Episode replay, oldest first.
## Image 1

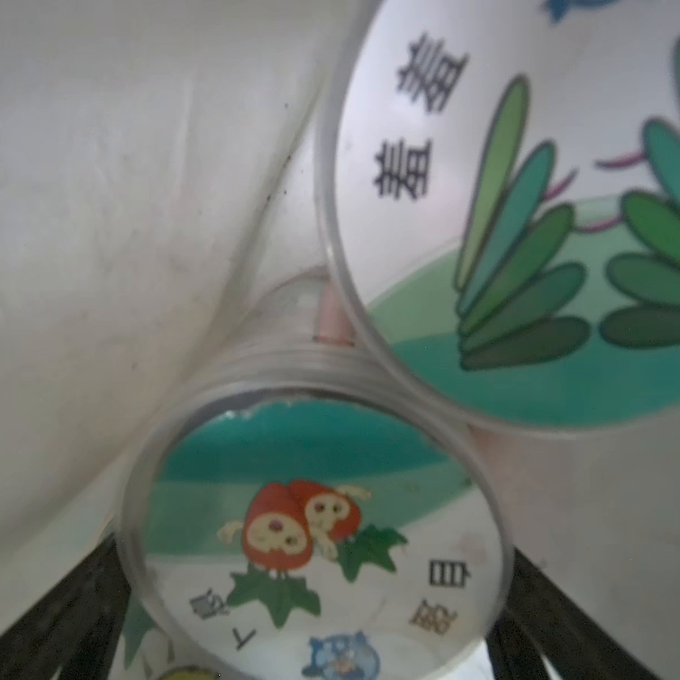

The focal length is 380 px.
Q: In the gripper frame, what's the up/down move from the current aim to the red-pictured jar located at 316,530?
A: Up: 2 cm
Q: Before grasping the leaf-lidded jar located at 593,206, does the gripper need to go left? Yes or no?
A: No
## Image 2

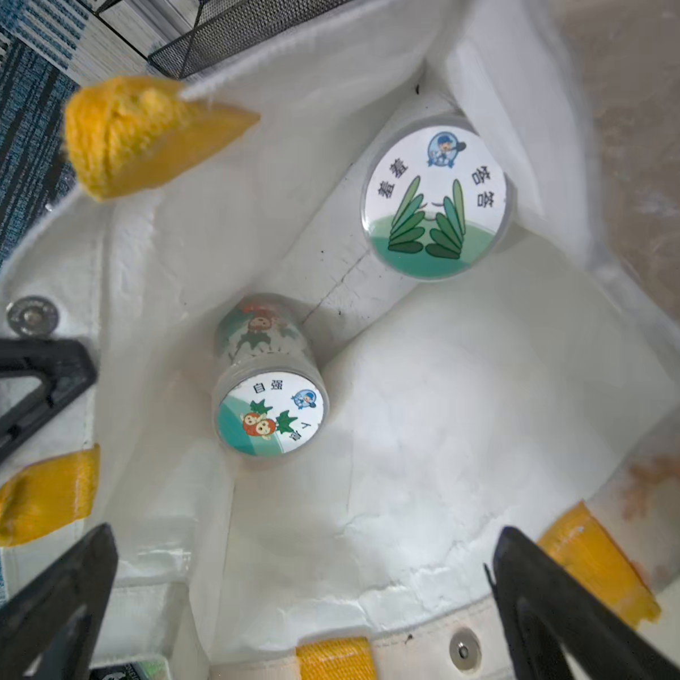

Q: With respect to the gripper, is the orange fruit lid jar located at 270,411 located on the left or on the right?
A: Left
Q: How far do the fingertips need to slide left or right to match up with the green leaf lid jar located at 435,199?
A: Right: 7 cm
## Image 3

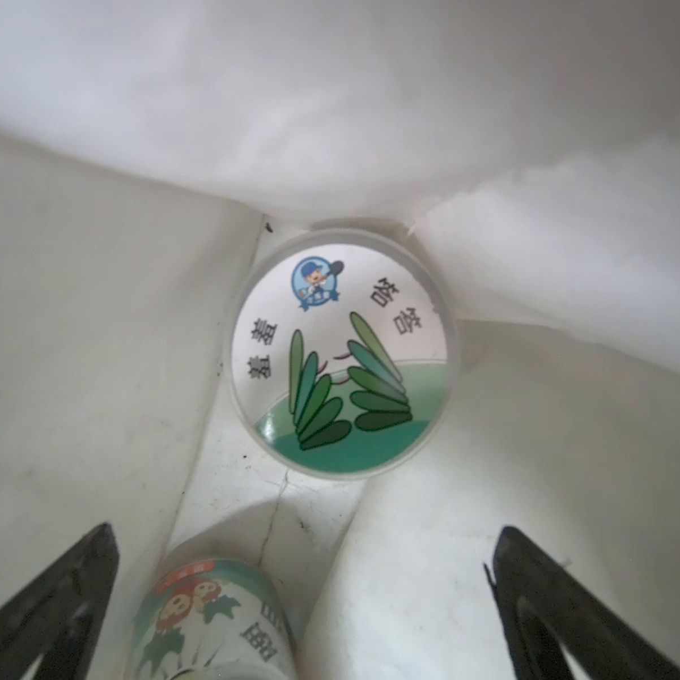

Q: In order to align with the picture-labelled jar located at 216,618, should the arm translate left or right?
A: Left
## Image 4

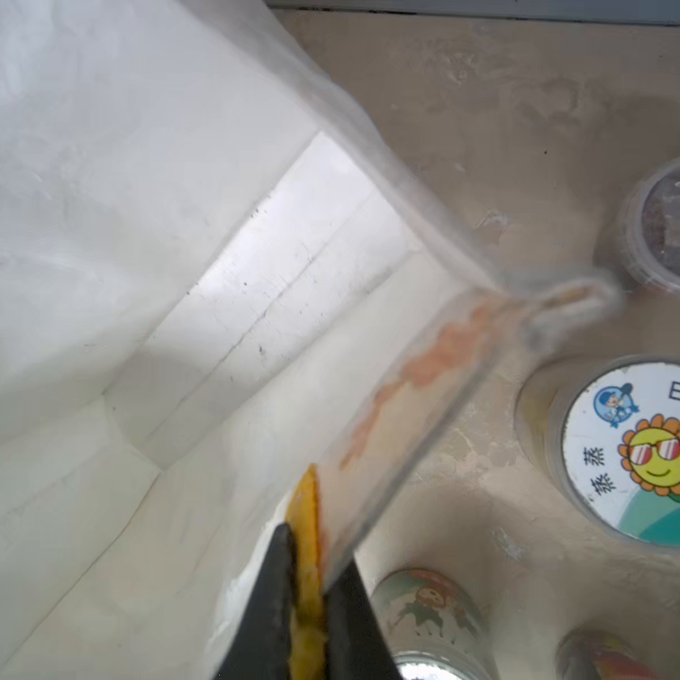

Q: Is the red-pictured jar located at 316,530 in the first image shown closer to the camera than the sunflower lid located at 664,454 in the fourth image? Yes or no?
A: Yes
